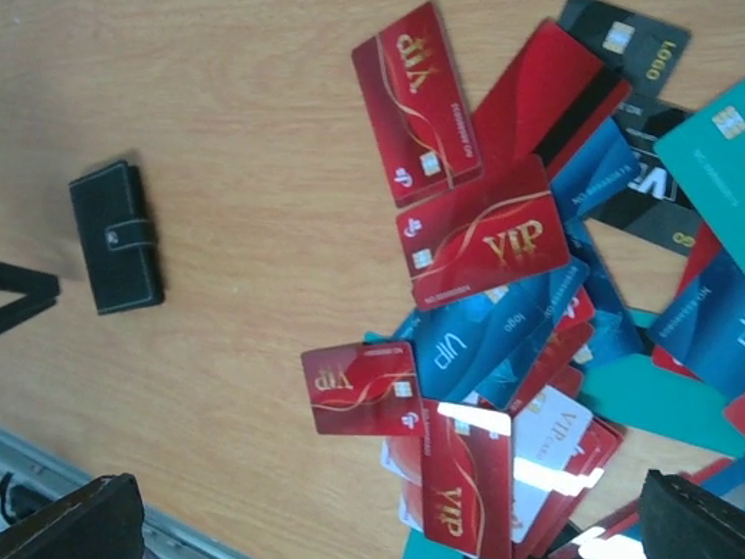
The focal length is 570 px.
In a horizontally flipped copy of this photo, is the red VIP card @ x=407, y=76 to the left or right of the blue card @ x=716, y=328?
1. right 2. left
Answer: 1. right
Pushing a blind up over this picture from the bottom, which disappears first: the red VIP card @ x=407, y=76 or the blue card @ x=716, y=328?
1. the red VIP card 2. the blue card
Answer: 2. the blue card
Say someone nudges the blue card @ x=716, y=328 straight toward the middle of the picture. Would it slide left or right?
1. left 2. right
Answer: 1. left
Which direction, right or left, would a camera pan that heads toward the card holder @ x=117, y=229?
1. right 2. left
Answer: 2. left
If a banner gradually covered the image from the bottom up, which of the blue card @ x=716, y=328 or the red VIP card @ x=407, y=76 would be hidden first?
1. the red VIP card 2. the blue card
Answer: 2. the blue card
